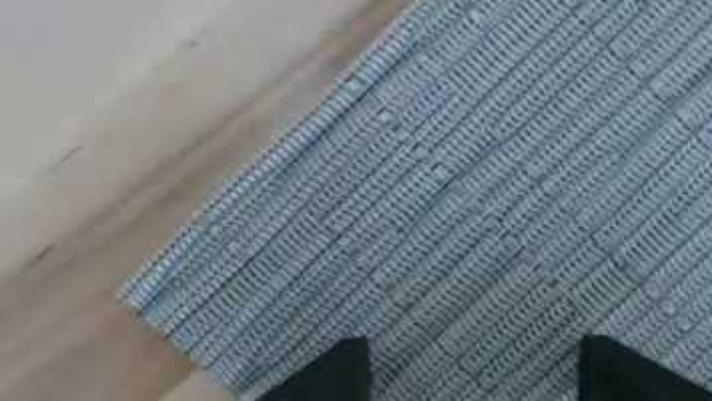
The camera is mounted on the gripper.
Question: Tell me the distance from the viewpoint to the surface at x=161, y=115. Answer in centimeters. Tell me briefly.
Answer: The surface at x=161, y=115 has a depth from the camera of 11.2 centimetres.

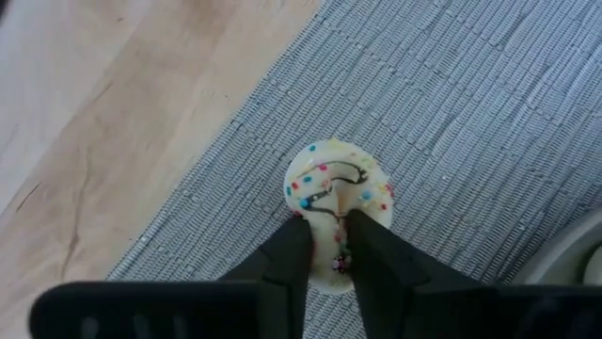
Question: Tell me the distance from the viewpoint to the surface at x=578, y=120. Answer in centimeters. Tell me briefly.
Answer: The surface at x=578, y=120 has a depth from the camera of 12.3 centimetres.

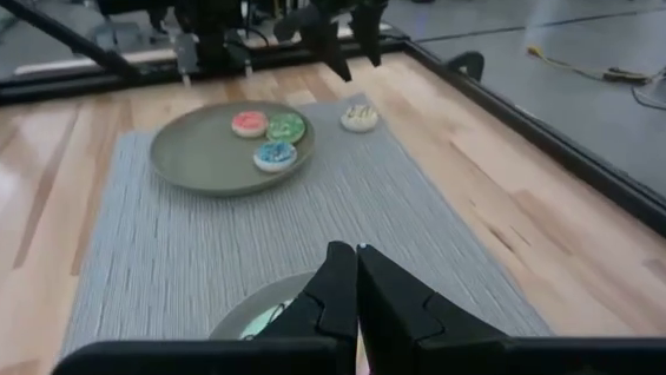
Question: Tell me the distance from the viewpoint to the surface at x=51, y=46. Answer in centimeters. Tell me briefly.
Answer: The surface at x=51, y=46 has a depth from the camera of 291.5 centimetres.

